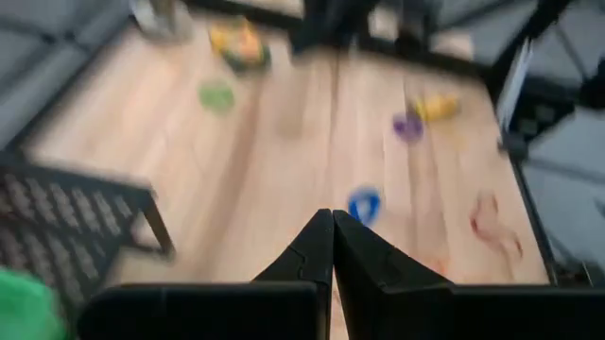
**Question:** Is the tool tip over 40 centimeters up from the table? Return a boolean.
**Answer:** False.

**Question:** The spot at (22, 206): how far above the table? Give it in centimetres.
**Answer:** Approx. 13.7 centimeters.

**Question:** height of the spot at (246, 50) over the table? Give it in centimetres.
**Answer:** Approx. 2.7 centimeters.

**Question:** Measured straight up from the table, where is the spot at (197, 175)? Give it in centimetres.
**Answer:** Approx. 0.0 centimeters.

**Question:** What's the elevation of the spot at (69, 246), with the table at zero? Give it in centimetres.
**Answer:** Approx. 13.7 centimeters.

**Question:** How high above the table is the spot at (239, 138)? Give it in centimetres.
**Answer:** Approx. 0.0 centimeters.

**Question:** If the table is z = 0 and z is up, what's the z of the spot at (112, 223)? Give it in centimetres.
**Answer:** Approx. 13.7 centimeters.

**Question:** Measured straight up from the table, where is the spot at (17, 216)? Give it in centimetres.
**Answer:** Approx. 13.7 centimeters.

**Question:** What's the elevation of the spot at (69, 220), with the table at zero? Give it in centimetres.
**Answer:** Approx. 13.7 centimeters.

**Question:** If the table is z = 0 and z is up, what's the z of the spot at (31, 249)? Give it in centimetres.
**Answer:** Approx. 13.7 centimeters.

